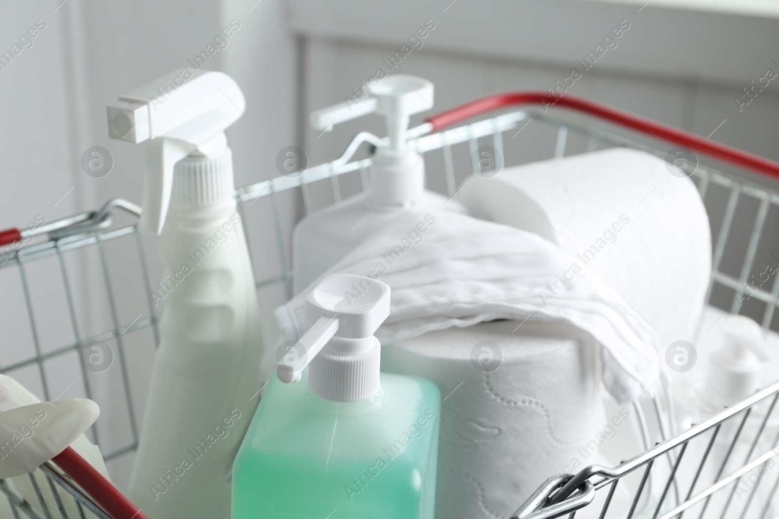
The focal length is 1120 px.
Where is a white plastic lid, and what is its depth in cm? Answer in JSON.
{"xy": [340, 338], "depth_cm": 44.4}
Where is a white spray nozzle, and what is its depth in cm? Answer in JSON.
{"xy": [175, 128], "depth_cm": 47.8}
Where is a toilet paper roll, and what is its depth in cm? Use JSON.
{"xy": [614, 227], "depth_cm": 59.3}
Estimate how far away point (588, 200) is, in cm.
59.5
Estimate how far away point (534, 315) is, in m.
0.501
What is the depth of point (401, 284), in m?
0.515
